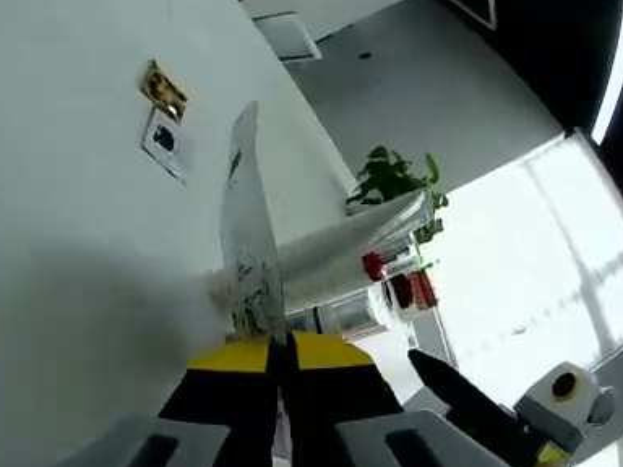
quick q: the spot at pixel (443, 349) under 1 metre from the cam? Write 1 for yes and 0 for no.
0
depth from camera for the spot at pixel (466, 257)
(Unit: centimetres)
244.7 centimetres
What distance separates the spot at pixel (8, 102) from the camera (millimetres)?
132 millimetres
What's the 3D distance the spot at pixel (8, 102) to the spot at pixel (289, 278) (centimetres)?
23.3 centimetres
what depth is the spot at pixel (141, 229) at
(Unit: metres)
0.224 metres
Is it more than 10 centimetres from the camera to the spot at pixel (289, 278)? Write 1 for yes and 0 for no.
1
